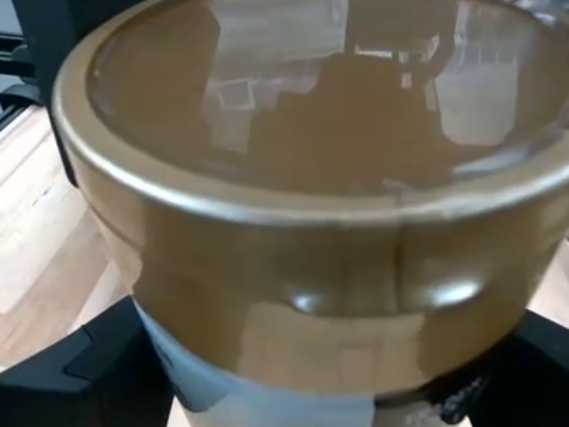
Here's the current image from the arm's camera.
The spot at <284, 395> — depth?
Around 6.2 centimetres
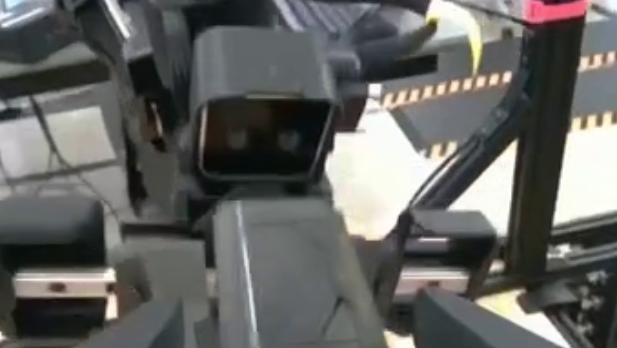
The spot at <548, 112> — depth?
Around 56.1 centimetres
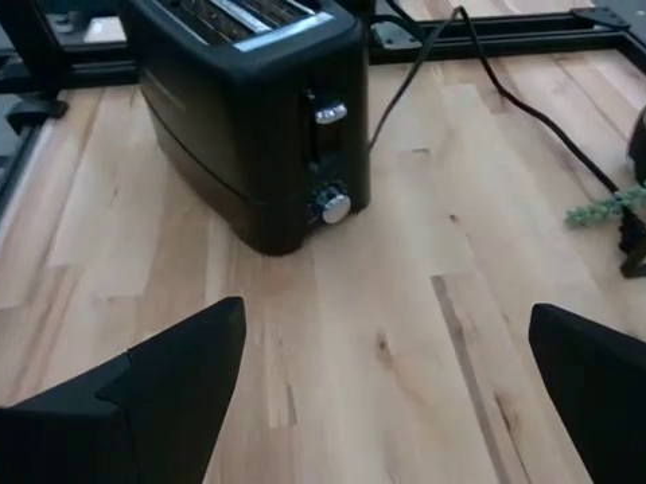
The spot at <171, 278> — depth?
Around 35.6 centimetres
